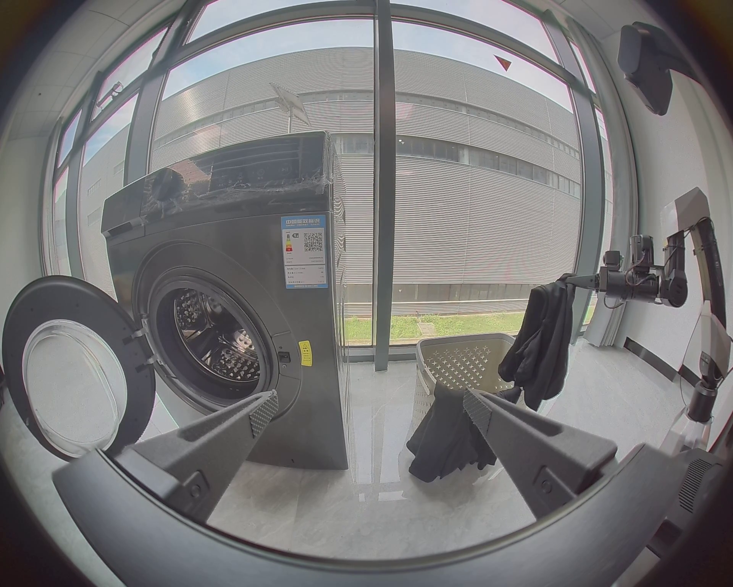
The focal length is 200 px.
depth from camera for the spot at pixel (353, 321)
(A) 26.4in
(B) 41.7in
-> B
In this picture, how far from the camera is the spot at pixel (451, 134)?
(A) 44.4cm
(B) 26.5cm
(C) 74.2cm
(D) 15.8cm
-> C
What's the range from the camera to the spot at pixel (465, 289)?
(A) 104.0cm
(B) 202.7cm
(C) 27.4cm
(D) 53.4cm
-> A
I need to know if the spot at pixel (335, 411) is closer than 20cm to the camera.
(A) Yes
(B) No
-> B
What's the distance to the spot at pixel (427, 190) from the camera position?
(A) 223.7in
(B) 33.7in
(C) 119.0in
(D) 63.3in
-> B
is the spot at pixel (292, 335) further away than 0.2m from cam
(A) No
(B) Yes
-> B
